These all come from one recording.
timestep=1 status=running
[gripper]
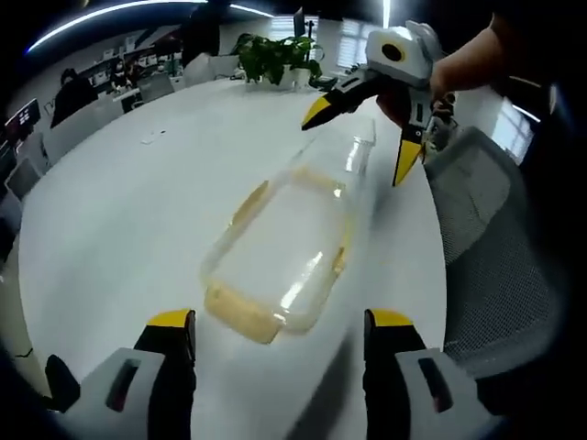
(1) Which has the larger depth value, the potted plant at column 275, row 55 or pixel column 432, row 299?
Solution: potted plant at column 275, row 55
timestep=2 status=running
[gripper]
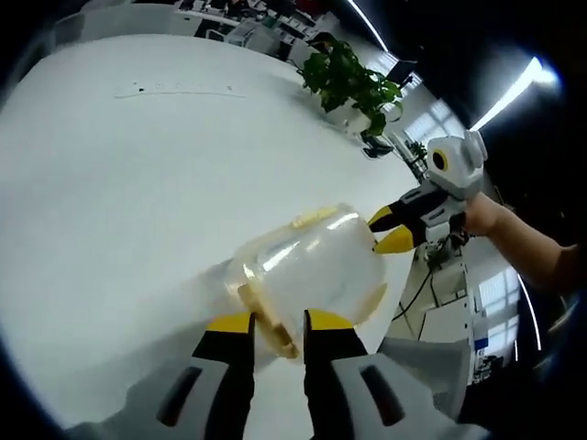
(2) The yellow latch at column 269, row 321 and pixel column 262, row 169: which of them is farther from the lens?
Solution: pixel column 262, row 169
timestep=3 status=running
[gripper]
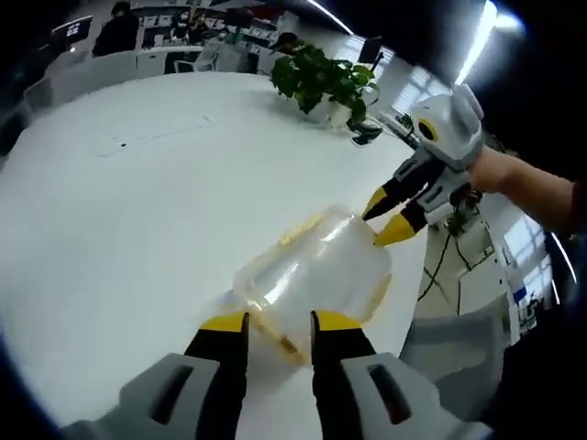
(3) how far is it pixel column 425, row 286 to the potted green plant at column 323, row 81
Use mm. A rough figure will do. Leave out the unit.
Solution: 1840
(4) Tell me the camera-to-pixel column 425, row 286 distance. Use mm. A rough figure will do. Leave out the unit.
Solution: 1425
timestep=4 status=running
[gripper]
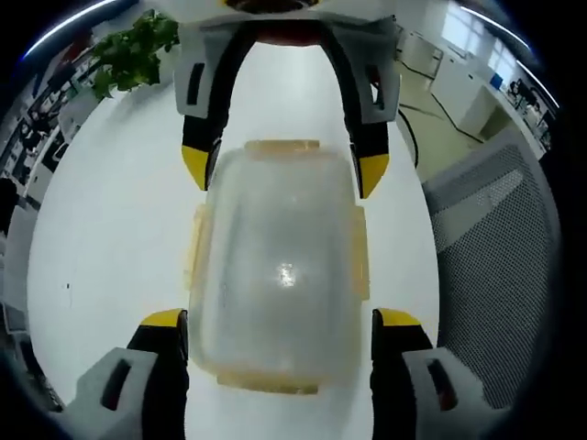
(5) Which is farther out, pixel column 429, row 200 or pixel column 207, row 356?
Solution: pixel column 429, row 200
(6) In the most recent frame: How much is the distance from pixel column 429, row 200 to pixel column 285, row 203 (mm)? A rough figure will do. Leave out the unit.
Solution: 198
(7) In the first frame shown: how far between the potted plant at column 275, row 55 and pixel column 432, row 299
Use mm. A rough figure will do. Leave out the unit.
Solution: 846
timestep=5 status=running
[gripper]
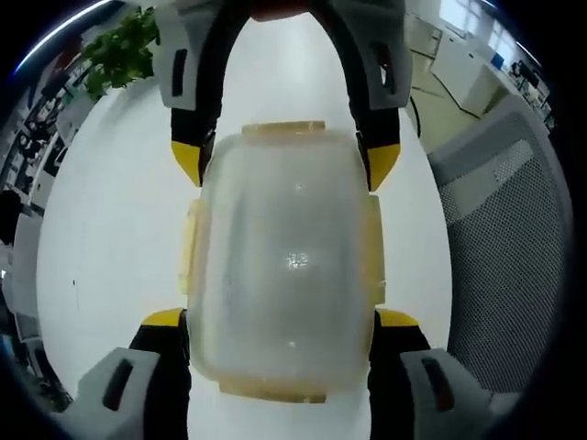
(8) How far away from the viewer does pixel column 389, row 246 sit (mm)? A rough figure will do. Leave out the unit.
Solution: 170
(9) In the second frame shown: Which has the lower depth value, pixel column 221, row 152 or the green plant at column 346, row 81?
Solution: pixel column 221, row 152
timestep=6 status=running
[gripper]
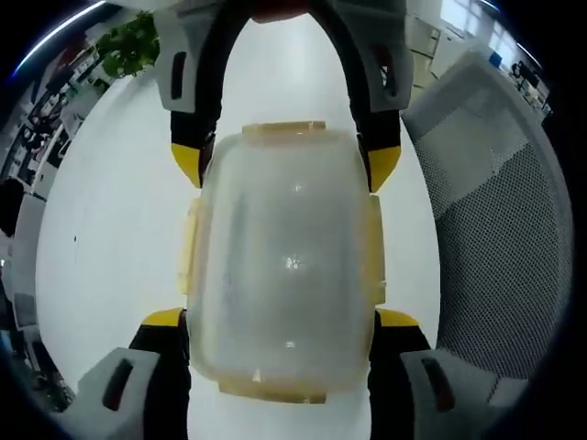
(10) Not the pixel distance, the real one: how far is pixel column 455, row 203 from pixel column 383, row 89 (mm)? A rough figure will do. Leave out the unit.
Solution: 200
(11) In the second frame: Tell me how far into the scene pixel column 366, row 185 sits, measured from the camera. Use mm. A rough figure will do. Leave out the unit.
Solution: 502
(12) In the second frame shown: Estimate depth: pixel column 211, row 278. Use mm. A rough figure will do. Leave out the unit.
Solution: 173
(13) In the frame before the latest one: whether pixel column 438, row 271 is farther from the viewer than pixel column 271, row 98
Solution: no
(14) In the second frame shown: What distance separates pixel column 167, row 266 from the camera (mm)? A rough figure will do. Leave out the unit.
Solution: 152
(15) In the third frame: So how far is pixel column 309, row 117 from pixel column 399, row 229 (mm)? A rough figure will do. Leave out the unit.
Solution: 573
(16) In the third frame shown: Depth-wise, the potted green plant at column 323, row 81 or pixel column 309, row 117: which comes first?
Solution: potted green plant at column 323, row 81
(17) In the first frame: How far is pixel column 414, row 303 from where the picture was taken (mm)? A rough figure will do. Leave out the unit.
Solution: 149
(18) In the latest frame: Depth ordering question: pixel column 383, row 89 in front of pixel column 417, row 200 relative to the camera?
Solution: yes
